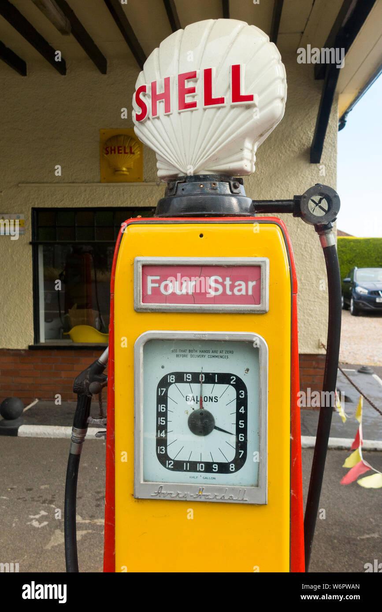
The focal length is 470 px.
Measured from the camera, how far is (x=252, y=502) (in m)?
1.25

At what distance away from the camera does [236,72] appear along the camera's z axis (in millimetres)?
1306

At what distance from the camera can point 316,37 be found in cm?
475

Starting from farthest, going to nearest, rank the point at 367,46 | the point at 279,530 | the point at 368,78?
the point at 368,78 → the point at 367,46 → the point at 279,530

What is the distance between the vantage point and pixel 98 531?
3145mm

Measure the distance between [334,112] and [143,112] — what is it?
430cm

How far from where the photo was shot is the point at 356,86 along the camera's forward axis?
5426 millimetres

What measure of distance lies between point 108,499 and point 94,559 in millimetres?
1816

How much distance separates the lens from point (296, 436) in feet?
4.20

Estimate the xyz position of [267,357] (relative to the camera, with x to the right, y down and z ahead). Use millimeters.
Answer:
(201, 136, 1232)

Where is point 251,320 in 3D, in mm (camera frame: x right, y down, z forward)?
(159, 39, 1235)

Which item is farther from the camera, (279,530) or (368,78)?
(368,78)

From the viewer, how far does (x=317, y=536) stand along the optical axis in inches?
124

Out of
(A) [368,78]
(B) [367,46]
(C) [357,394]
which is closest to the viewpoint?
(B) [367,46]

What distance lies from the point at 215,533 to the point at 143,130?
121cm

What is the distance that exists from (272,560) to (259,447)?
0.31 metres

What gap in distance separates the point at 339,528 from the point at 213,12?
454cm

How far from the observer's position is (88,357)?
5461 millimetres

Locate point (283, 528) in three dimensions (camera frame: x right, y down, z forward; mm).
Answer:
(246, 595, 1258)

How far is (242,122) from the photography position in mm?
1354

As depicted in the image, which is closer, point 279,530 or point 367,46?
point 279,530
